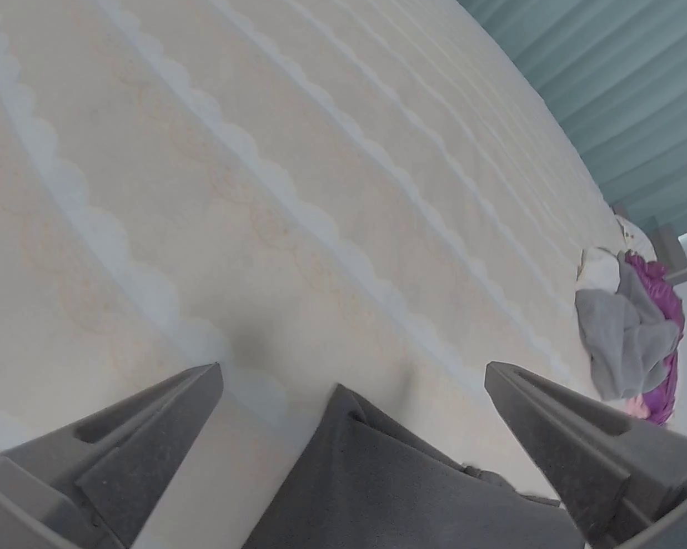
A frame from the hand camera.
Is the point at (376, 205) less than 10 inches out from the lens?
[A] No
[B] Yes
[B]
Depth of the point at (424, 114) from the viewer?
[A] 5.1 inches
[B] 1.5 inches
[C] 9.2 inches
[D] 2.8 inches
[C]
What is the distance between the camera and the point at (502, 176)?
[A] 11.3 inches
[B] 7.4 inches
[A]
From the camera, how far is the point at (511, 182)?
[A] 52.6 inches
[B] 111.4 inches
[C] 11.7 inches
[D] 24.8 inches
[C]
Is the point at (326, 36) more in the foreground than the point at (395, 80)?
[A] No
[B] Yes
[B]
